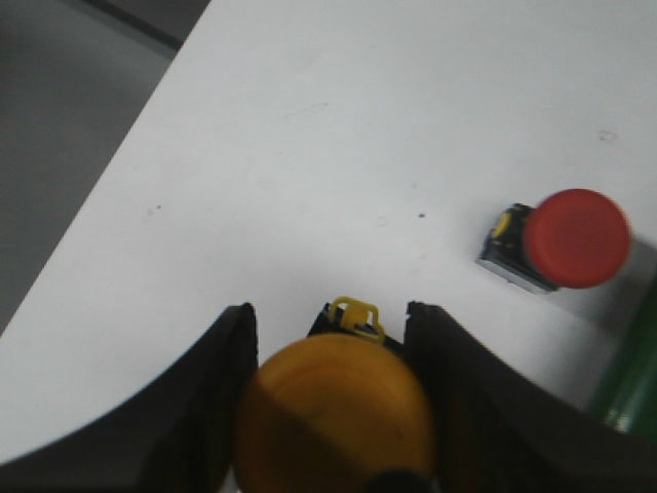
The estimated depth of the red button @ <566, 239> from the camera is 19.0 centimetres.
Looking through the camera, the yellow button @ <334, 416> is about 9.1 centimetres away.
Between the white table @ <338, 154> and the spot at pixel <41, 112>, the one more in the foreground is the white table @ <338, 154>.
The estimated depth of the spot at pixel <224, 253> from the camera is 27.0 centimetres.
The spot at pixel <4, 98> is at a depth of 111.4 centimetres.
